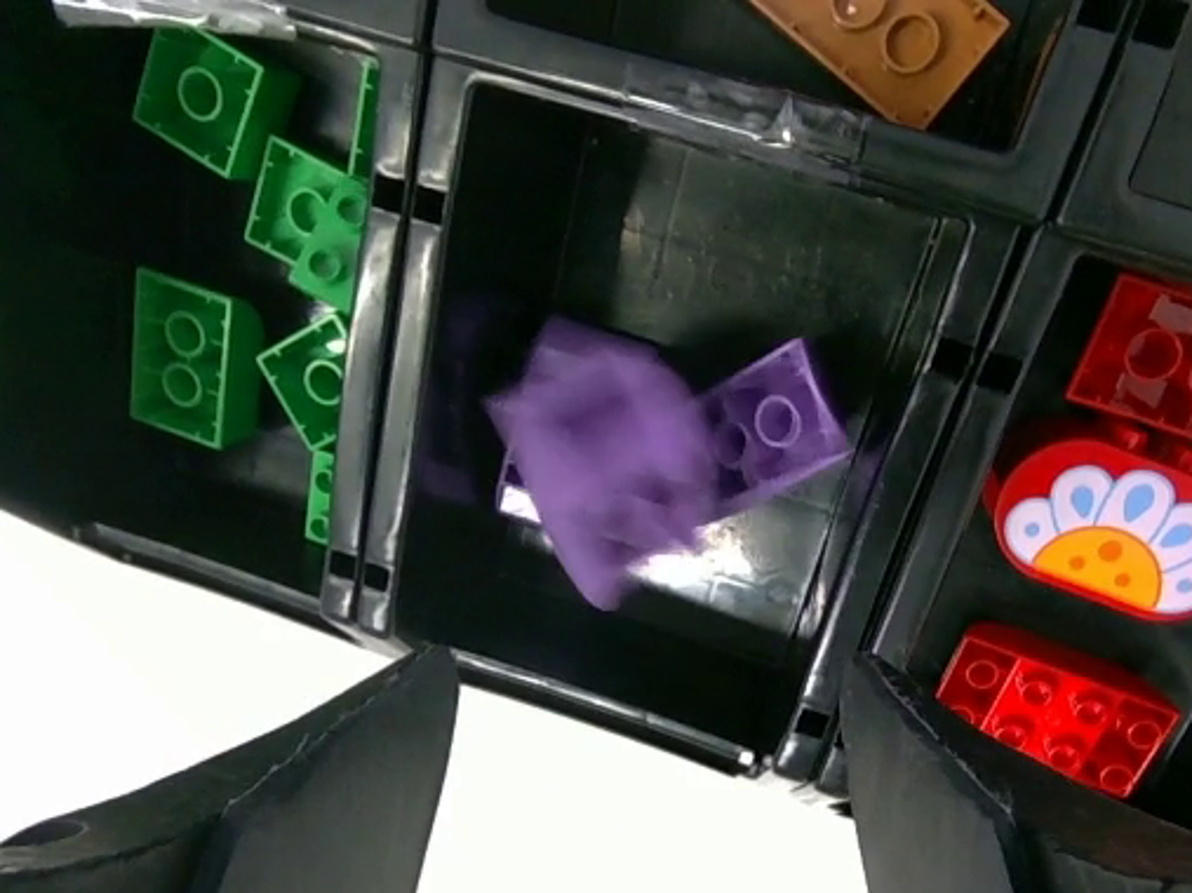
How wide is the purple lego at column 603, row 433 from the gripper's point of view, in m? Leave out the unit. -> 0.051
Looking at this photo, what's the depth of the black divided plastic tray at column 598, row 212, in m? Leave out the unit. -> 0.256
